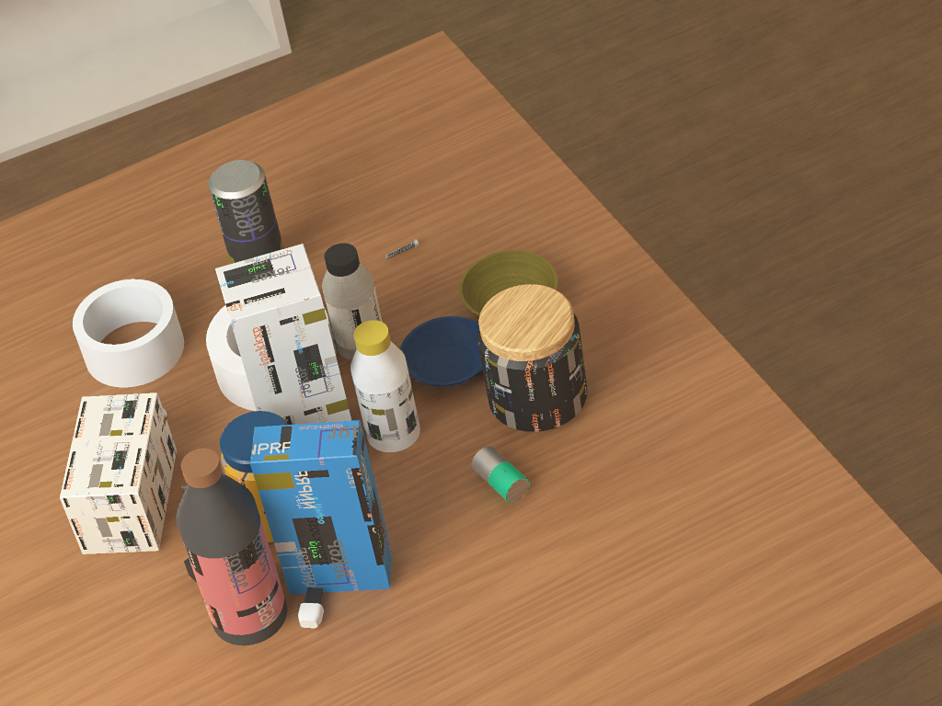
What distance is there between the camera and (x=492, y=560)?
184.4cm

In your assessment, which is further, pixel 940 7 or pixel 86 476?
pixel 940 7

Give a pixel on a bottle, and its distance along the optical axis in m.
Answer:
(384,389), 1.883 m

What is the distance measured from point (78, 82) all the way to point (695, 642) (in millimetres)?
2221

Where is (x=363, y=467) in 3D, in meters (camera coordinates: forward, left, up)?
(1.742, 0.085, -0.091)

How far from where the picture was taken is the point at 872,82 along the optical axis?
3.468m

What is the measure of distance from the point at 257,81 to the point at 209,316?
1632 millimetres

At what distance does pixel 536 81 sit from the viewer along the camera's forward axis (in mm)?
3573

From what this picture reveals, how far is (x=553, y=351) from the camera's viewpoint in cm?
187.0

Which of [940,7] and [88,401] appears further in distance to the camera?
[940,7]

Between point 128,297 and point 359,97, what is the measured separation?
0.369 meters

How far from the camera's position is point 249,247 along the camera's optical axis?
6.730 ft

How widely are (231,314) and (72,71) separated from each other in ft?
6.650

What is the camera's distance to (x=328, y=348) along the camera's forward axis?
1.849 m

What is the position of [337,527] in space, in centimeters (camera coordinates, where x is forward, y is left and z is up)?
(177.8, 10.9, -14.2)

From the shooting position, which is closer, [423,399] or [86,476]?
[86,476]

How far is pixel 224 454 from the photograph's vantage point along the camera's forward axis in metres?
1.821

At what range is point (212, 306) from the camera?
210.0 cm

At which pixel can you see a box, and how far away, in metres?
[322, 506], 1.759 metres
